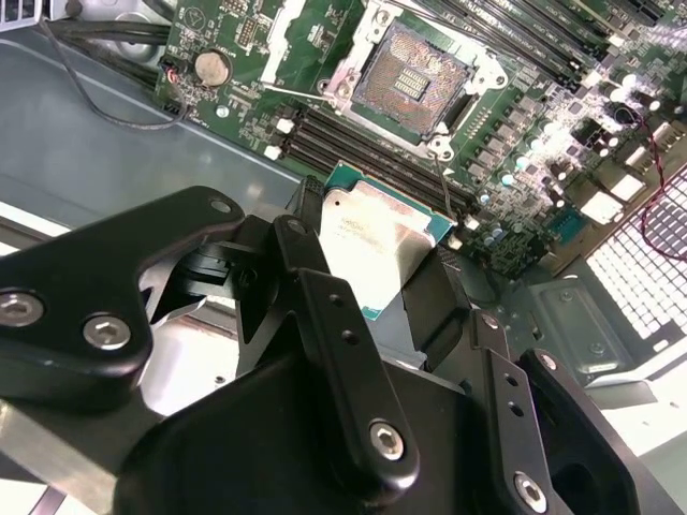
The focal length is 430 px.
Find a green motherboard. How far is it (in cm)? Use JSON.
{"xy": [526, 101], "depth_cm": 26.4}
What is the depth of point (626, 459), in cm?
8.9
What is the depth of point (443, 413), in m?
0.086
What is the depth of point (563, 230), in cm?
31.5
